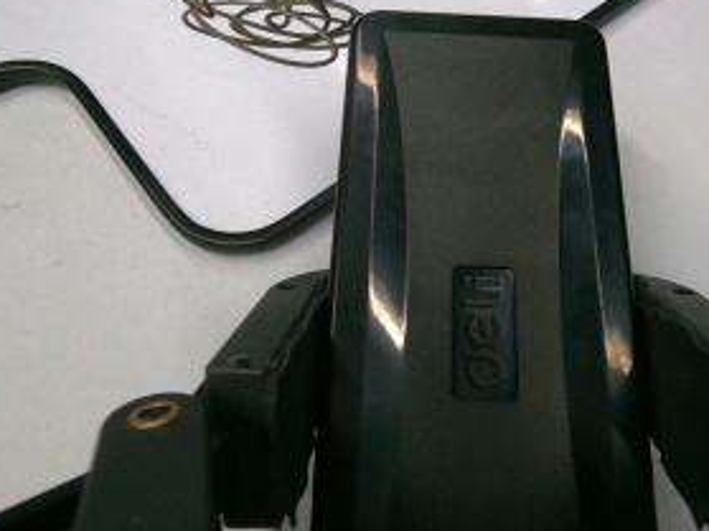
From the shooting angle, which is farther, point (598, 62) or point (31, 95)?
point (31, 95)

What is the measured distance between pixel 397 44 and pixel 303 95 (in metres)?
0.05

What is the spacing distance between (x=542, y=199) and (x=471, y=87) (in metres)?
0.02

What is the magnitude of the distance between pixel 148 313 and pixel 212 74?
61 mm

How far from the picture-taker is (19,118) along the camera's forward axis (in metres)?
0.15

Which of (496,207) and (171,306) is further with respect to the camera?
(171,306)

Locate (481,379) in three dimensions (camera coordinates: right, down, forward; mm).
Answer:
(17, 15, 73)

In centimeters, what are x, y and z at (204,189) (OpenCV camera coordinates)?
(-3.3, -1.7, 12.9)

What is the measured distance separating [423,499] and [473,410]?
13 mm

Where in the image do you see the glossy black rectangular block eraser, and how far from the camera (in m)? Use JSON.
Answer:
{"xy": [481, 308], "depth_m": 0.076}

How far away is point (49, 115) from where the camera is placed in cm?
14.5

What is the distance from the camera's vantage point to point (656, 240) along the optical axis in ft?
0.38

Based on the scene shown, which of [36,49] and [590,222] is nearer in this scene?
[590,222]

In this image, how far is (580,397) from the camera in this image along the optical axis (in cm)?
7.1

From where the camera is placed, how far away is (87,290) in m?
0.12

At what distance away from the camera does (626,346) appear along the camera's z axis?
0.238 feet

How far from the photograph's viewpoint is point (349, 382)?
76 mm

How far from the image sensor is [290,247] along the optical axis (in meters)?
0.12
